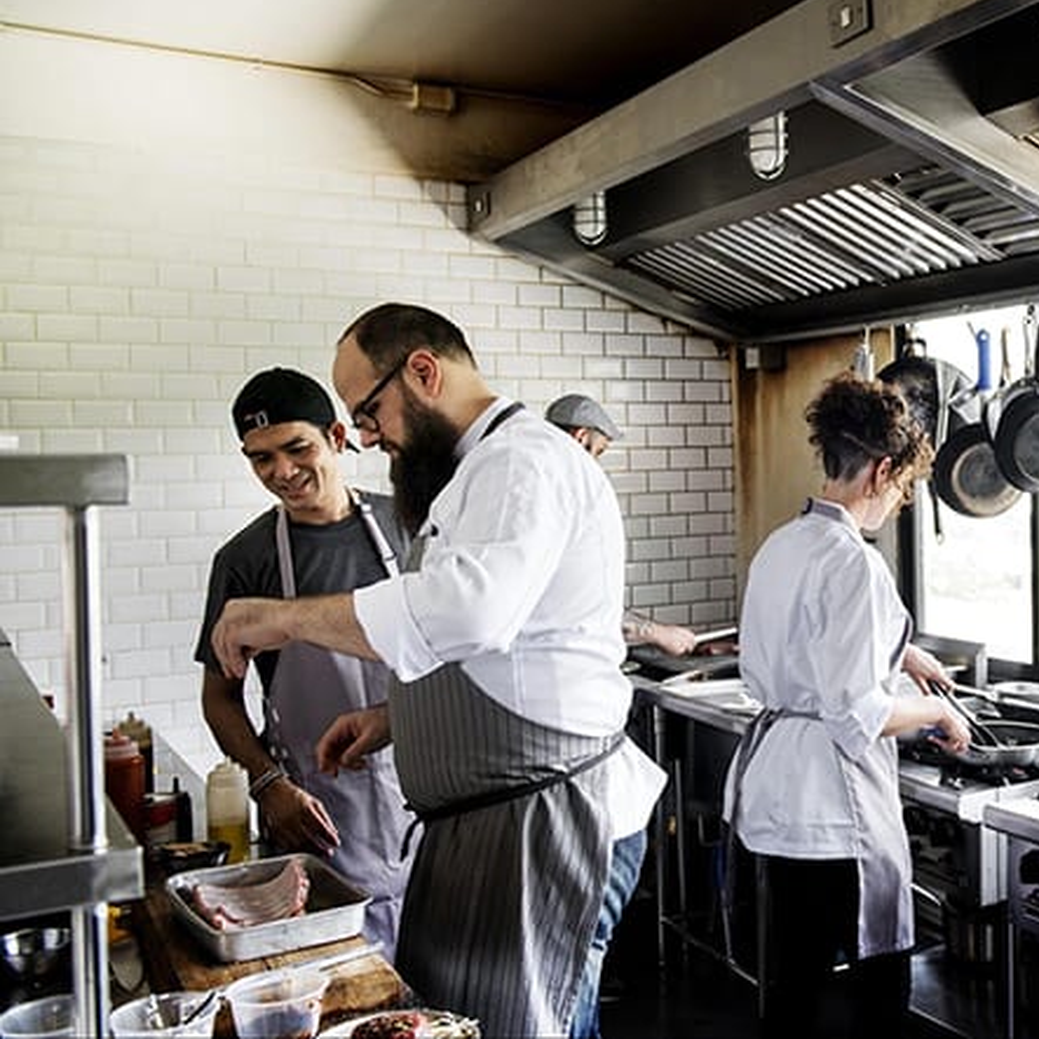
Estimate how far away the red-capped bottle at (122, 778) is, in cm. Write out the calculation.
Edge pixels: (131, 737), (135, 839)
Real size ≈ 20.6 cm
Apparent size = sqrt((135 - 131)^2 + (839 - 737)^2) = 102 px
Focal length ≈ 1230 px
Depth = focal length * real size / apparent size = 1230 * 20.6 / 102 = 248.4 cm
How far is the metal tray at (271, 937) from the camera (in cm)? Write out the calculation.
Edge pixels: (180, 922), (362, 892)
Real size ≈ 28.7 cm
Apparent size = sqrt((362 - 180)^2 + (922 - 892)^2) = 184 px
Depth = focal length * real size / apparent size = 1230 * 28.7 / 184 = 191.9 cm
